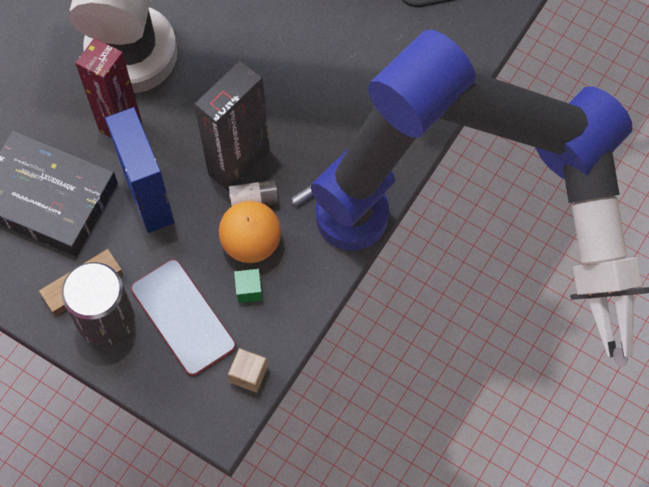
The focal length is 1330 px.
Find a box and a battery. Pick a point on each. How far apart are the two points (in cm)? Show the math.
Box: pixel (51, 192), depth: about 172.6 cm
Battery: pixel (255, 193), depth: about 172.7 cm
Gap in the image plane: about 26.5 cm
Depth gap = 172.7 - 172.6 = 0.1 cm
Total distance = sqrt(gap in the image plane^2 + depth gap^2) = sqrt(26.5^2 + 0.1^2) = 26.5 cm
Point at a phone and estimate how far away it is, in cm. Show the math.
Location: (183, 317)
Edge pixels: (152, 271), (214, 363)
Span in pixels = sqrt((214 - 152)^2 + (363 - 271)^2) = 111 px
Actual span: about 14.9 cm
Depth = focal length * actual span / span in pixels = 1330 * 14.9 / 111 = 178.5 cm
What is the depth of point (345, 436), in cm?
242.4
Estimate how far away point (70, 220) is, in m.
1.710
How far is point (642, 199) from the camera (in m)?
2.604
